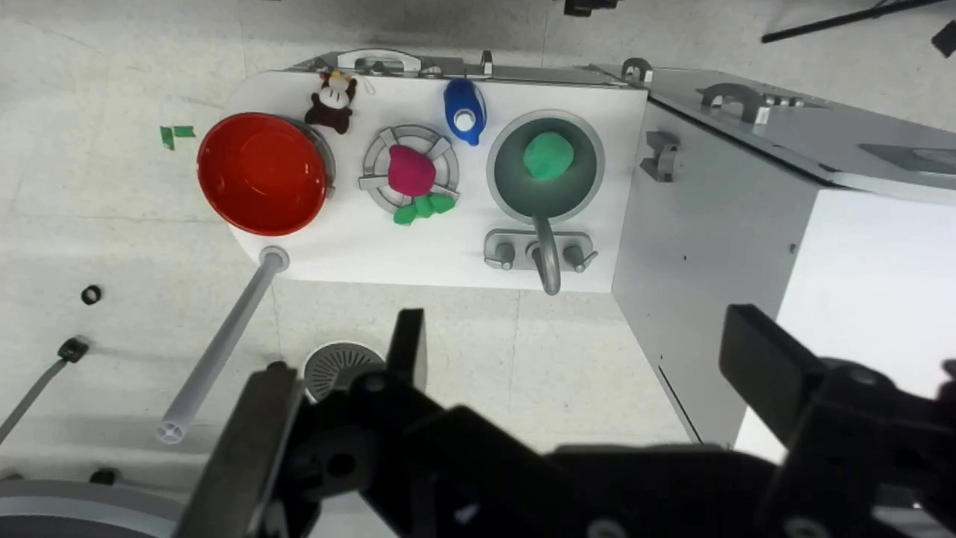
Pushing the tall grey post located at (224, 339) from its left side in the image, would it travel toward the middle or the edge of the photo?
the middle
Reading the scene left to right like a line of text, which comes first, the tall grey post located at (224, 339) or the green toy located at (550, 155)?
the tall grey post
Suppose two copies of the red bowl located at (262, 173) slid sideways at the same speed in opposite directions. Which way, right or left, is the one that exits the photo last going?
right
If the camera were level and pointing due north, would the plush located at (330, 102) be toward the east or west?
west
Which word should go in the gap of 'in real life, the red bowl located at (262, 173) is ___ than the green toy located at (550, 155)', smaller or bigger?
bigger
